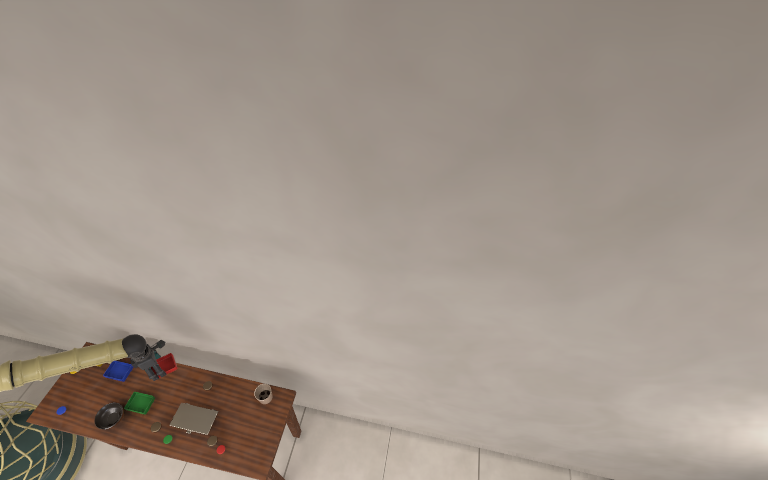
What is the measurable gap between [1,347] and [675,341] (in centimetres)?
385.1

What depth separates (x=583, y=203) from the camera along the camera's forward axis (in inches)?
29.64

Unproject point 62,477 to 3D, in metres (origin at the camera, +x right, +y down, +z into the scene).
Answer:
(-1.795, 1.326, 2.035)

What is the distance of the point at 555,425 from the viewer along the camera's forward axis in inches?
71.44

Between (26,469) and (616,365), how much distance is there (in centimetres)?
292.6

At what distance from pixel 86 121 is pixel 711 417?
224.7cm

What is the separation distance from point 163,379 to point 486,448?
78.48 inches

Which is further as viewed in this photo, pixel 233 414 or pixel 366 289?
pixel 233 414

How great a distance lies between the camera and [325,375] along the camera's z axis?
1.908 metres

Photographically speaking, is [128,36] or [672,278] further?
[672,278]

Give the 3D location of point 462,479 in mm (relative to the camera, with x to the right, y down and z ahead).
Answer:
(498, 1520, 2314)

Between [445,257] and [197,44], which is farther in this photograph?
[445,257]

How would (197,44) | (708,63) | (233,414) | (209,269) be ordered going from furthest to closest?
(233,414) > (209,269) > (197,44) > (708,63)

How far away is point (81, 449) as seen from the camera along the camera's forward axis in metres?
2.171

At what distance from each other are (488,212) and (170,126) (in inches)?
28.92

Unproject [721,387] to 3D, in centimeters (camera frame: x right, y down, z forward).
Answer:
(112.6, 49.2, 121.7)

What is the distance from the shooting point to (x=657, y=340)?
1079 mm

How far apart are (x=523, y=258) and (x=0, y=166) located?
148.1 centimetres

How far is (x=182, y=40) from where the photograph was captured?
0.650 m

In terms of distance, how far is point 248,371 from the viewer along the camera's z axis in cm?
212.0

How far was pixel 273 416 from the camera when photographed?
171.4 centimetres

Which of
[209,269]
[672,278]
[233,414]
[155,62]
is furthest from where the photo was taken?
[233,414]

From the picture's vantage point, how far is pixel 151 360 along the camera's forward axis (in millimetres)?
1463
